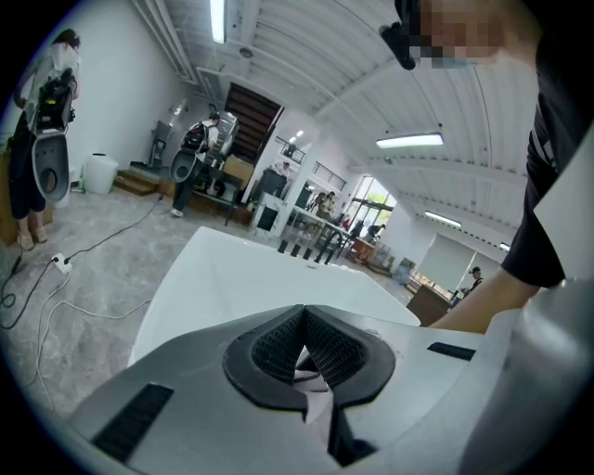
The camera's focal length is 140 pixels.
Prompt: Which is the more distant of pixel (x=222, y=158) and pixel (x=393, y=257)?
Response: Pixel (x=393, y=257).

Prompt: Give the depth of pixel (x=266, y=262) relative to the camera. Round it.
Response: About 0.7 m.

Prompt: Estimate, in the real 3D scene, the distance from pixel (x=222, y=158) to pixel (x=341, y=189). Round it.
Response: About 4.3 m.

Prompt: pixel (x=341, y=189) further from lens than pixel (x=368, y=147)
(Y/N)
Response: Y.

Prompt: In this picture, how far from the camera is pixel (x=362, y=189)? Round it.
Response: About 5.2 m.

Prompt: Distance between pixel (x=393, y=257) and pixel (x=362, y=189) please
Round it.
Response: About 3.0 m.

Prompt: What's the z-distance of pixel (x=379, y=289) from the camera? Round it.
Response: About 1.2 m.

